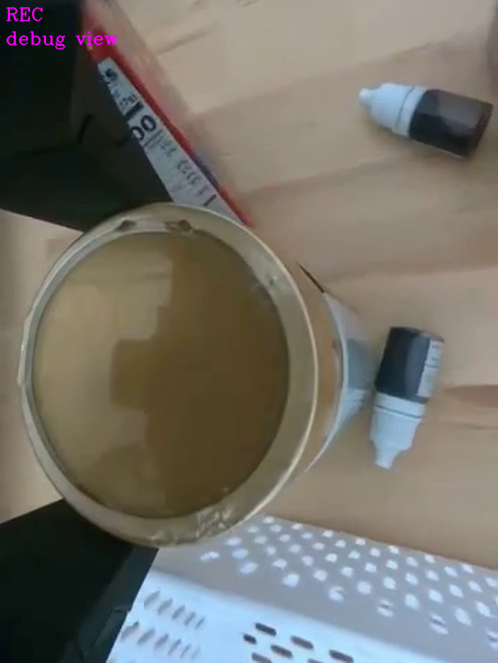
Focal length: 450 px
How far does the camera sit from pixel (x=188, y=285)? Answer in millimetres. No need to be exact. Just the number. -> 76
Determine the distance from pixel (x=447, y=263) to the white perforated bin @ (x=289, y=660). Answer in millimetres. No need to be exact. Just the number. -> 159
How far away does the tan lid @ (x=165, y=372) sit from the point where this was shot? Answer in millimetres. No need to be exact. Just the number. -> 77
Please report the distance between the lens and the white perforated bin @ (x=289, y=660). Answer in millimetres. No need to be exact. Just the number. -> 167
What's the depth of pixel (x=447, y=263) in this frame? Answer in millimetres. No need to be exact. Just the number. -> 167
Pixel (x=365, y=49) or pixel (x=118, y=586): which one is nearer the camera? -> pixel (x=118, y=586)
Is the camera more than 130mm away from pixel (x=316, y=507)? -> Yes.
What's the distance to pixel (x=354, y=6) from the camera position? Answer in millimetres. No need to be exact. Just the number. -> 193
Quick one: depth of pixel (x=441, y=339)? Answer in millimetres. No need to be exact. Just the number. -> 161
